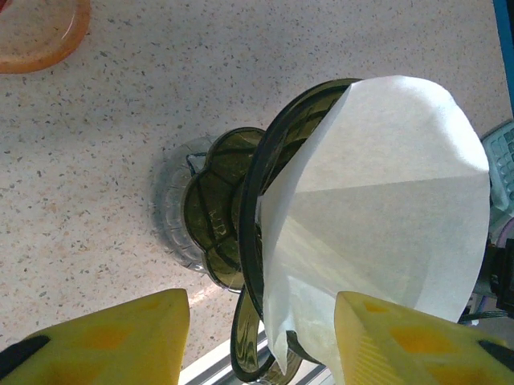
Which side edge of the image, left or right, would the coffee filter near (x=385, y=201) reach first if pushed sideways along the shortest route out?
right

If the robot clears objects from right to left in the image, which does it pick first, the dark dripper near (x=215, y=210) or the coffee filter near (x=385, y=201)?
the coffee filter

